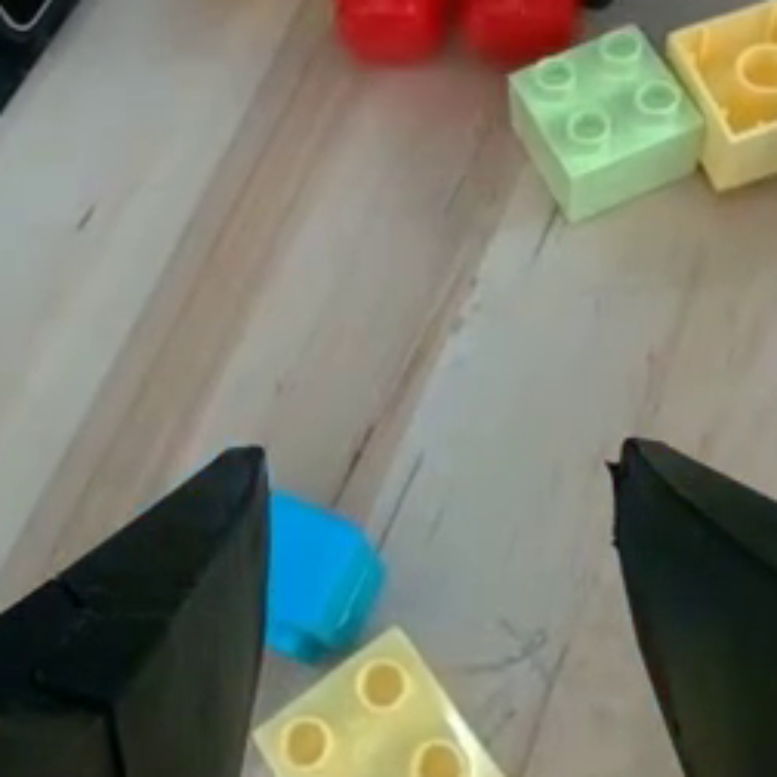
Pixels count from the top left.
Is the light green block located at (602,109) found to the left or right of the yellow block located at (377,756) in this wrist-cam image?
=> Right
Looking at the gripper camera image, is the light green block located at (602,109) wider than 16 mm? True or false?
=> True
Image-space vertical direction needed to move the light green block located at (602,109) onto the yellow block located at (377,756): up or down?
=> Down
